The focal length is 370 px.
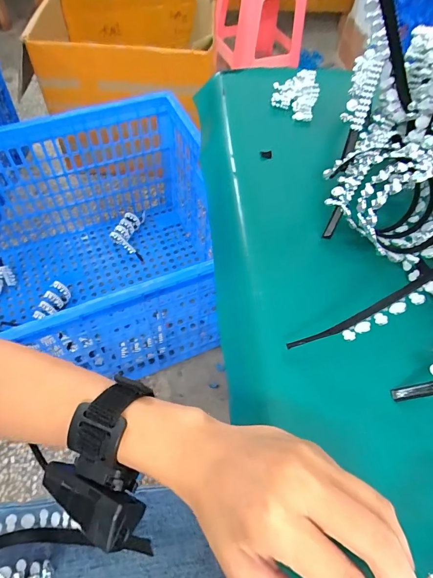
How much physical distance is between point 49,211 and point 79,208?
138 mm

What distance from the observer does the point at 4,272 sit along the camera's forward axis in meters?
1.075

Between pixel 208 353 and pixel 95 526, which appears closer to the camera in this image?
pixel 95 526

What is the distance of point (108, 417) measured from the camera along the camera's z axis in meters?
0.223

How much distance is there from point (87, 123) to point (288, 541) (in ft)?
3.594

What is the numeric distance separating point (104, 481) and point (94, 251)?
3.498 ft

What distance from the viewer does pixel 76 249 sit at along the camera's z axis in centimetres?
121.6

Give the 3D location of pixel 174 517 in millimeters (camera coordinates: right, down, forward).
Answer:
(-33, 181, 292)

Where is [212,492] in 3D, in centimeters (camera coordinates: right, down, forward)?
(-0.2, 10.4, 18.8)

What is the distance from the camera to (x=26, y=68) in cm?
116.7

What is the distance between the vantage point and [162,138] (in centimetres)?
112.9

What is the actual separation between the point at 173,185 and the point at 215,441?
1155 millimetres

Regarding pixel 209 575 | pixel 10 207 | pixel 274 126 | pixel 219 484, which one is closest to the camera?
pixel 219 484

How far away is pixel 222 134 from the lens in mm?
398

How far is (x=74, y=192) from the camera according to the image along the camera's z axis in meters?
1.187

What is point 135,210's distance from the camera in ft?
4.336

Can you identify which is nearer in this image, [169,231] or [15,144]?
[15,144]

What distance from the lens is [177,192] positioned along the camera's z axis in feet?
4.214

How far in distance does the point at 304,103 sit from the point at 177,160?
838 mm

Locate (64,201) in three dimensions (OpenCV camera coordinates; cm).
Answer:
(-49.1, -28.1, 118.6)

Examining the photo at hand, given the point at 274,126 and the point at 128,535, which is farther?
the point at 274,126

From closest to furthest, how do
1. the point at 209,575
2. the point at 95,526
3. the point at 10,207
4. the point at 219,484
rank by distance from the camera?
the point at 219,484, the point at 95,526, the point at 209,575, the point at 10,207

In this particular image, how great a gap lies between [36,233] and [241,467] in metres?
1.207
